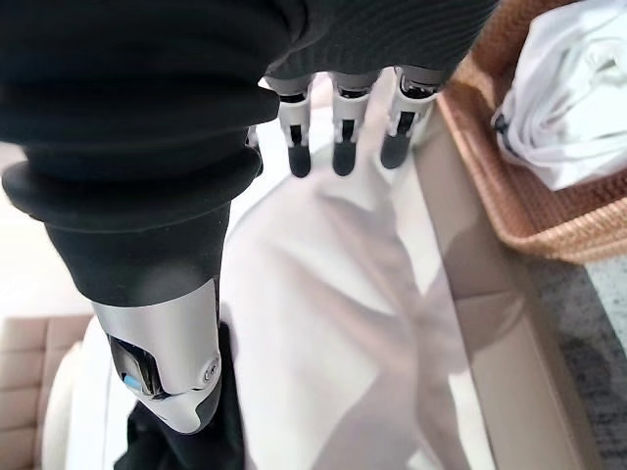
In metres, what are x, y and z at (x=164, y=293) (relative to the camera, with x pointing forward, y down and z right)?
(0.058, 0.008, -0.025)

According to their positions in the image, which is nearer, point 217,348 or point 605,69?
point 217,348

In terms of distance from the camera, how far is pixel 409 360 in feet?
1.075

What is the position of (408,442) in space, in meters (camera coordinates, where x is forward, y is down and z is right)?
(0.289, 0.178, 0.102)

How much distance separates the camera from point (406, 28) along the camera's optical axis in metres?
0.078

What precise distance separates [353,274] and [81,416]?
3.546ft

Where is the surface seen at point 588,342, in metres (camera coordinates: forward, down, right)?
(0.429, 0.127, 0.405)

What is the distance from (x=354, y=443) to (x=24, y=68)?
324 mm

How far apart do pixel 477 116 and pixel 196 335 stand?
49.7cm

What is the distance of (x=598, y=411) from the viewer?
41.1 centimetres

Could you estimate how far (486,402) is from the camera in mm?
319

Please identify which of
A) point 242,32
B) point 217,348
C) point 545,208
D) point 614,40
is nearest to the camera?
point 242,32

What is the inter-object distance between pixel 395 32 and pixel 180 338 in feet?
0.297

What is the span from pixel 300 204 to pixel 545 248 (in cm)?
25.9

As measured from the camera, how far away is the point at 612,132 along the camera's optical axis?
289 millimetres

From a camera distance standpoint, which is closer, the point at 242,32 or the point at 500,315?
the point at 242,32

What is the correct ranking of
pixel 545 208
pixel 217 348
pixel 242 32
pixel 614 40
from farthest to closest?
pixel 545 208 → pixel 614 40 → pixel 217 348 → pixel 242 32

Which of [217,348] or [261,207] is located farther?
[261,207]

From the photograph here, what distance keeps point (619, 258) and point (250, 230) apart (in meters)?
0.497

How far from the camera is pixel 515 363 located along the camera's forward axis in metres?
0.317

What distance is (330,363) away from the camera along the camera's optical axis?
304mm

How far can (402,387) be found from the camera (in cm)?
30.8

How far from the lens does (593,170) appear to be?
1.009 ft
